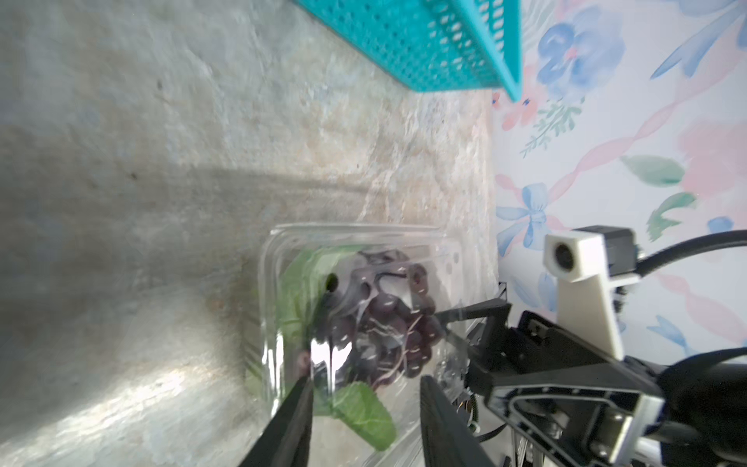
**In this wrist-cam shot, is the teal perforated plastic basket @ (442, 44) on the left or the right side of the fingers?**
Easy: right.

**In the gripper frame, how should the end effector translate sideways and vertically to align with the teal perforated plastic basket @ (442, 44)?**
Move 0.056 meters right and 0.121 meters up.

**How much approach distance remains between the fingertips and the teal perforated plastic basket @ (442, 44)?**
The teal perforated plastic basket @ (442, 44): 0.175 meters.

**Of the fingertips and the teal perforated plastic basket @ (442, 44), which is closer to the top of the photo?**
The teal perforated plastic basket @ (442, 44) is closer to the top edge than the fingertips.

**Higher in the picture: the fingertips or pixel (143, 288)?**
Pixel (143, 288) is higher in the picture.

